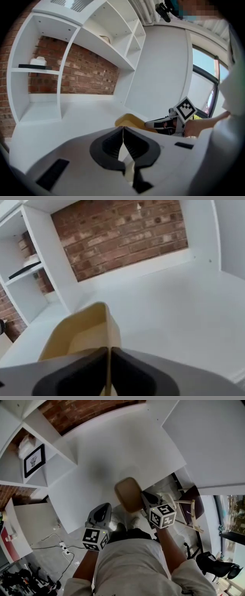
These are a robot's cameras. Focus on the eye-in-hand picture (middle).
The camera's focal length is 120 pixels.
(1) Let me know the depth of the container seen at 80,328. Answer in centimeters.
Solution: It's about 19.5 cm away.
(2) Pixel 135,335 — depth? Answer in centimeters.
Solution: Maybe 31.7 cm.
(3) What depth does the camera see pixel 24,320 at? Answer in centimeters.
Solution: I'd estimate 50.4 cm.
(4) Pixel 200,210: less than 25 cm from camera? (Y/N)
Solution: N.
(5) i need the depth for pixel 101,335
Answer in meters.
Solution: Looks like 0.175 m.
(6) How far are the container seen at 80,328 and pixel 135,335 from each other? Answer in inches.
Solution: 6.7 in
